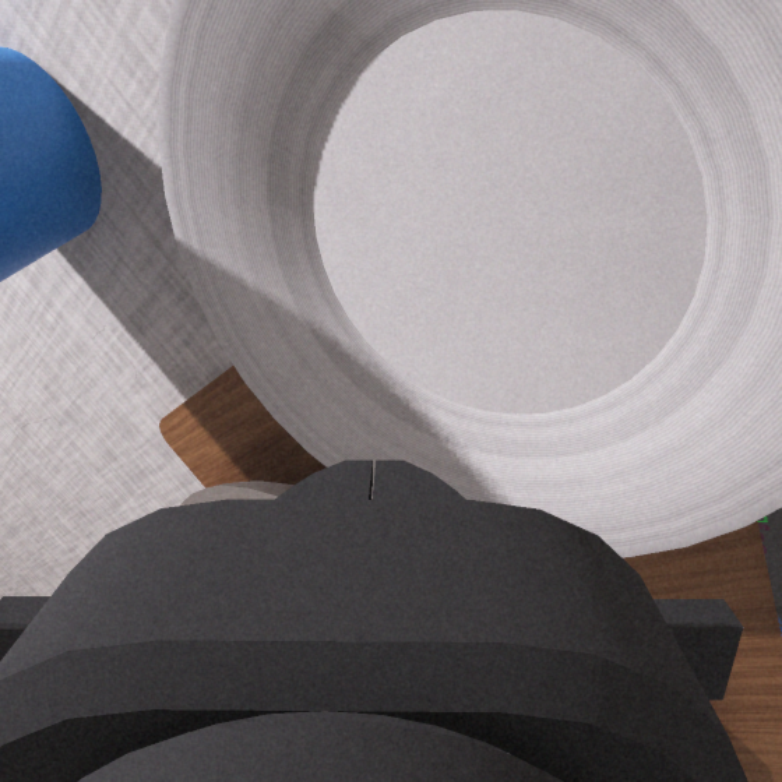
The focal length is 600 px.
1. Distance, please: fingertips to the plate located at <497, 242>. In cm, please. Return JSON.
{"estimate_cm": 6}
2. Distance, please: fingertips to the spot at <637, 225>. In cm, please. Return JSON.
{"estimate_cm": 7}
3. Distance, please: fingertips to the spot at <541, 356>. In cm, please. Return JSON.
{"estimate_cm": 5}
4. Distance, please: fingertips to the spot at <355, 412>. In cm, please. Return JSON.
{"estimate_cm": 4}
